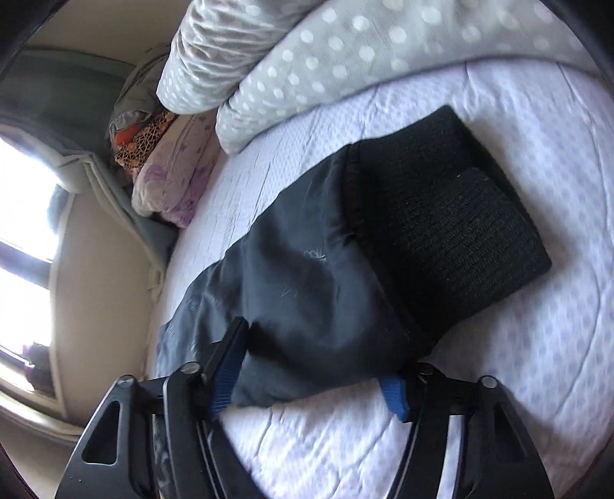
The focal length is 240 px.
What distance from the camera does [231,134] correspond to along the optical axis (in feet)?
1.040

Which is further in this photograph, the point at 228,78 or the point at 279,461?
the point at 228,78

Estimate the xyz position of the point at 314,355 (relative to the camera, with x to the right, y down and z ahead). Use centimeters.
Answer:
(0.4, 3.8, 9.1)

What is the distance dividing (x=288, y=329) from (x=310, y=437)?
0.094m

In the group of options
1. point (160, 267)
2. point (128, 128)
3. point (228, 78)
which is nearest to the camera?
point (228, 78)

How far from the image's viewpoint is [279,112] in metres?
0.230

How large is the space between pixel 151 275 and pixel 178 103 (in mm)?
786

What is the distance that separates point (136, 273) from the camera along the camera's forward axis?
0.837 metres

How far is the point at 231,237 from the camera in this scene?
329mm

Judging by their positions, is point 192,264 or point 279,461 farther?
point 192,264

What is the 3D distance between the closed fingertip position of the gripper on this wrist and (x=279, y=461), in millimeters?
125

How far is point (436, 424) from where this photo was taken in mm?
47

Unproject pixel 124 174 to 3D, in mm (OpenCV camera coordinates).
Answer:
(-589, -288, 577)

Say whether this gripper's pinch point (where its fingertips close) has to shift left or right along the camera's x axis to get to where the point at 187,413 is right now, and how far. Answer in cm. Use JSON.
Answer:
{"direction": "left", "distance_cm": 3.5}

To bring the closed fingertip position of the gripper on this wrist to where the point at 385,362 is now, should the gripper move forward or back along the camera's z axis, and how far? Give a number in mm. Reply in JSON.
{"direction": "back", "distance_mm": 55}

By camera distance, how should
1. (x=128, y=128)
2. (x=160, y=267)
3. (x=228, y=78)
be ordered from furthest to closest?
1. (x=160, y=267)
2. (x=128, y=128)
3. (x=228, y=78)

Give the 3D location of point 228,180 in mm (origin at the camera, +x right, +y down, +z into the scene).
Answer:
(-142, -156, 417)

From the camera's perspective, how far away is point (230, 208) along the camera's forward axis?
1.220ft

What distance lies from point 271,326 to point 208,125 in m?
0.593

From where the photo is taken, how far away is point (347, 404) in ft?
0.393

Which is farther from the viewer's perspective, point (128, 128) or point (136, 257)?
point (136, 257)

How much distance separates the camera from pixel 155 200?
0.460 metres

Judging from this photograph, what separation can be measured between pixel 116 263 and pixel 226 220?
778mm

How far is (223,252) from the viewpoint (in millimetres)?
346

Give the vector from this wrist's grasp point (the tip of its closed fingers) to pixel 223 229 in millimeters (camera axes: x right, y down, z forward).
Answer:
(-135, -91, 247)

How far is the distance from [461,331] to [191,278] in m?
0.497

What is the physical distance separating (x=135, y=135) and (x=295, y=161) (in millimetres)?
524
